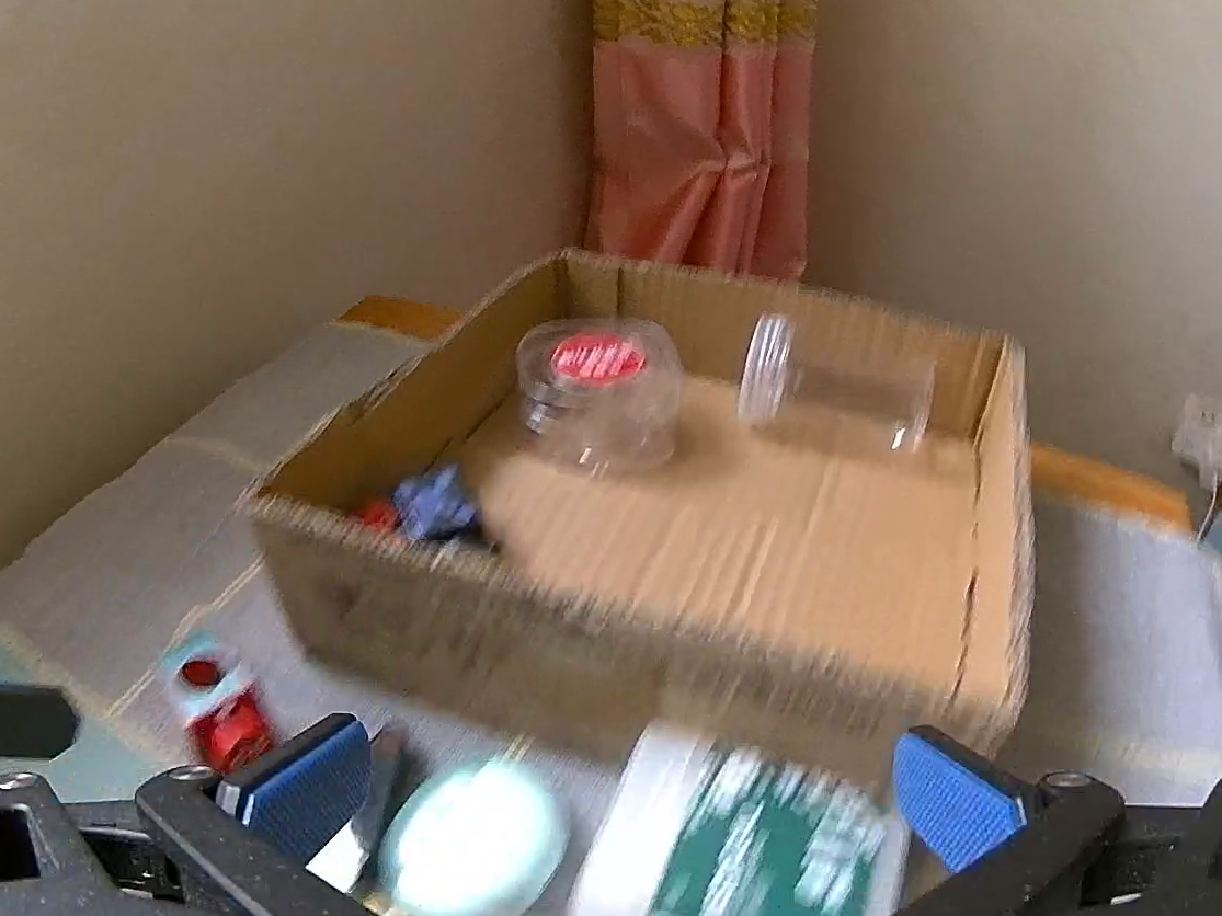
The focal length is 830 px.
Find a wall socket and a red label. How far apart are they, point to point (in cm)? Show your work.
Wall socket: pixel (1201, 446), depth: about 96.4 cm
Red label: pixel (593, 357), depth: about 37.3 cm
Offset across the image: about 84.1 cm
Depth offset = 96.4 - 37.3 = 59.1 cm
Distance = sqrt(offset across the image^2 + depth offset^2) = sqrt(84.1^2 + 59.1^2) = 102.8 cm
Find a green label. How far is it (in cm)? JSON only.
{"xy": [775, 847], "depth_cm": 20.6}
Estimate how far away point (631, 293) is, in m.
0.43
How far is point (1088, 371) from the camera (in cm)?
102.8
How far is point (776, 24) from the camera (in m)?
0.70
